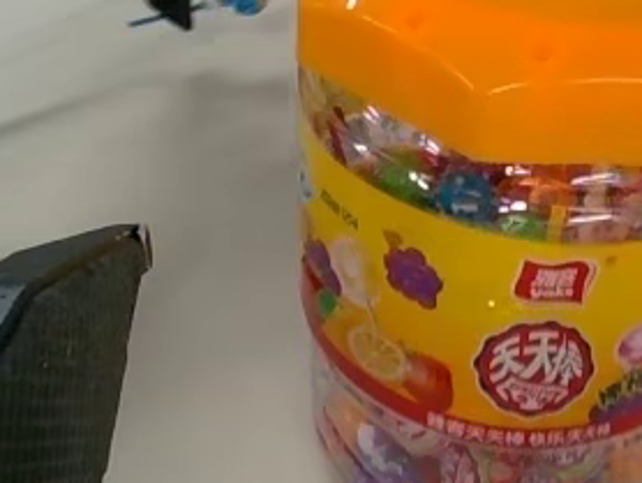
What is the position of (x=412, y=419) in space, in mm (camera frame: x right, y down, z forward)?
(27, 51, 266)

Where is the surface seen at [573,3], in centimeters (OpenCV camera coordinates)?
(5.6, -5.3, 19.4)

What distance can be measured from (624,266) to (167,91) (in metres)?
0.372

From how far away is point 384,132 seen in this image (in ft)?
0.719

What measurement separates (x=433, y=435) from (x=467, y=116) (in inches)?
4.37

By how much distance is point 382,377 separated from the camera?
26.5 centimetres

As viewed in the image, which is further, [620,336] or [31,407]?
[620,336]

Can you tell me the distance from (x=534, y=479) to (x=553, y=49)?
141mm

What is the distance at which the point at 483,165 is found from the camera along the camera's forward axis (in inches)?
8.12

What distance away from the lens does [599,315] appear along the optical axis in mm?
226

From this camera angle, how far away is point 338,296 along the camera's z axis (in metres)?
0.263

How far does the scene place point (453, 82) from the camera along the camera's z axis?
0.195 meters

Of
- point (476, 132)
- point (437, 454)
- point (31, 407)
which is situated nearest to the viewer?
point (31, 407)

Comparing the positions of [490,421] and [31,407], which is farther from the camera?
[490,421]

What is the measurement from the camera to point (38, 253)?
8.9 cm

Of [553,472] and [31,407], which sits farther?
[553,472]

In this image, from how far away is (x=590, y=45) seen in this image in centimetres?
18.9

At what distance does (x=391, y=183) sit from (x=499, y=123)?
38 millimetres

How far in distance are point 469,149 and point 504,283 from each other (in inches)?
1.56

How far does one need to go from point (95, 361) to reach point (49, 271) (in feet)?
0.036

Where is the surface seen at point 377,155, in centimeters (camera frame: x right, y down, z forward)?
(1.4, -2.1, 22.3)

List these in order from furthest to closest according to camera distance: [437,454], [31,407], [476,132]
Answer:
[437,454] > [476,132] > [31,407]

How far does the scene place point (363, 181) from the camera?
23.1 cm
